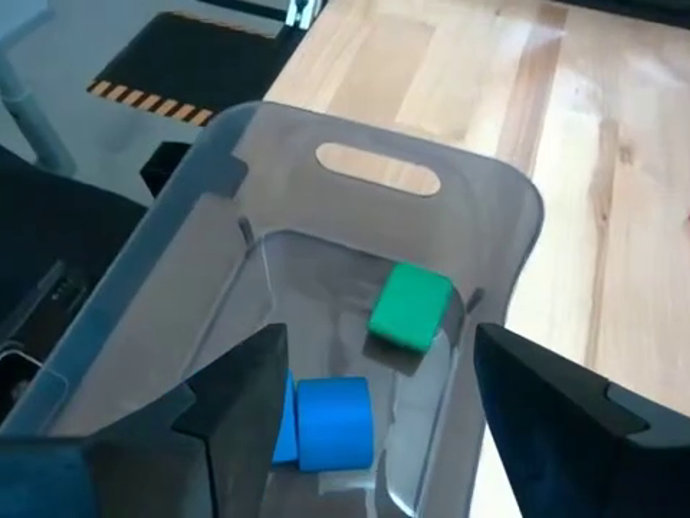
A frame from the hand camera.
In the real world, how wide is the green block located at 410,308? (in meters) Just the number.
0.029

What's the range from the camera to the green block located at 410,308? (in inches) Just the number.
8.3

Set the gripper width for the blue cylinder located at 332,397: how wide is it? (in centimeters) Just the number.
2.9

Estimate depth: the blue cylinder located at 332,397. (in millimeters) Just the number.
187

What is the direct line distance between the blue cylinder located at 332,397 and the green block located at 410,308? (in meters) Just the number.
0.054

